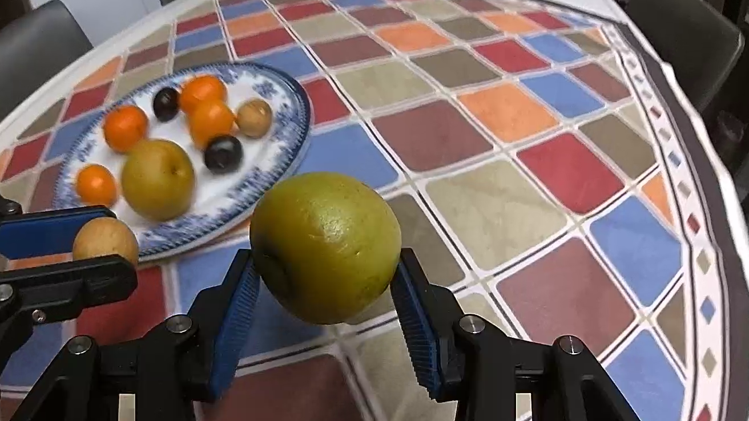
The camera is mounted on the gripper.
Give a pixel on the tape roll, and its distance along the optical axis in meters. There isn't a tape roll in this view.
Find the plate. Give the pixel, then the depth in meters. (x=288, y=89), 0.278 m
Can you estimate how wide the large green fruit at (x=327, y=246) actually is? 0.044 m
